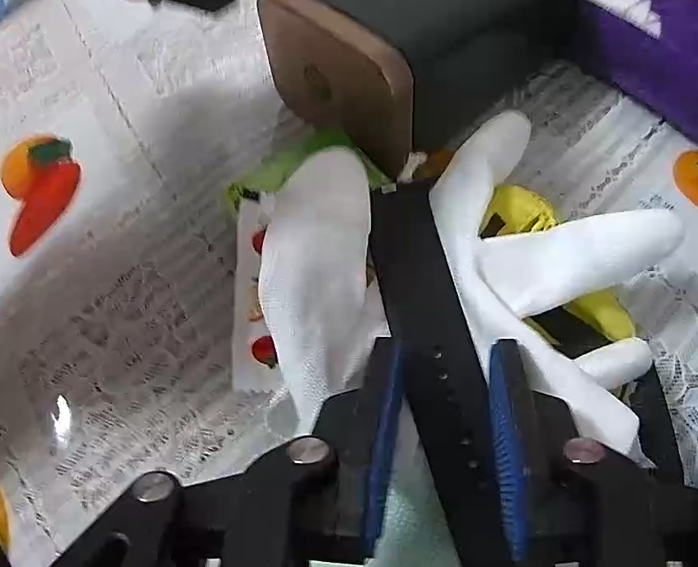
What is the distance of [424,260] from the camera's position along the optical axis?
14.2cm

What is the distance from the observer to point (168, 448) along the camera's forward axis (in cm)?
16.2

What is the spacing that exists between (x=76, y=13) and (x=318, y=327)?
1.038ft

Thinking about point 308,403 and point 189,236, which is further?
point 189,236

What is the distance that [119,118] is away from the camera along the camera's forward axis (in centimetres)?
23.1

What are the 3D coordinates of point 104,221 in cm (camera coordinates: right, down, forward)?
(-10.8, -2.4, 20.4)

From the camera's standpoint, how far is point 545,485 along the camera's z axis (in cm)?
7.2

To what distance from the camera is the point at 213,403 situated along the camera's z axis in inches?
6.63

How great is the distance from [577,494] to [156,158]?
0.692 feet

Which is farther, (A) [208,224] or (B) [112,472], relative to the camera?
(A) [208,224]

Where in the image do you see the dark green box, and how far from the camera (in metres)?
[426, 19], 0.153 metres

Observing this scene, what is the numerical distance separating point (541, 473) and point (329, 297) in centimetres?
7.4

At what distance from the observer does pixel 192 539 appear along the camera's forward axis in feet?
0.237

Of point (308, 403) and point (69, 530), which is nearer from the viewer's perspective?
point (308, 403)

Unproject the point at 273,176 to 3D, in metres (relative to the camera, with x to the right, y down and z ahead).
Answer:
(-0.027, -0.036, 0.173)

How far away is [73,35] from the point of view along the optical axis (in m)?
0.274

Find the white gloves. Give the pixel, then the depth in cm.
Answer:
[542,241], 13.4 cm

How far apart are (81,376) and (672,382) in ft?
0.714

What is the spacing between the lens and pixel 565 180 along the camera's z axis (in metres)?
0.193
